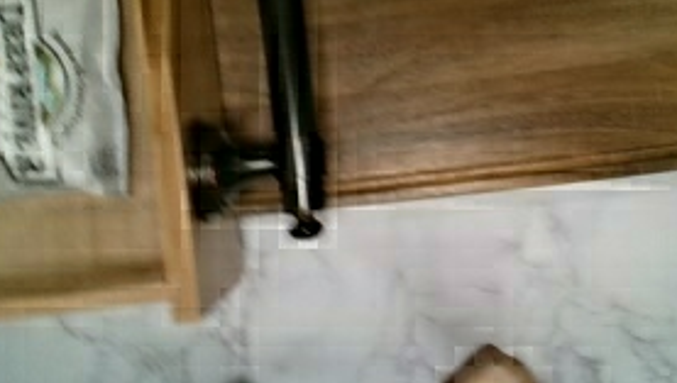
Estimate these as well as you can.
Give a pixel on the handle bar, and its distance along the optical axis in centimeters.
(287, 62), 35.5 cm

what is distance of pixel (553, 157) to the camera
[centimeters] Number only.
41.5

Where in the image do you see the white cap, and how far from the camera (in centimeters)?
White cap not visible.

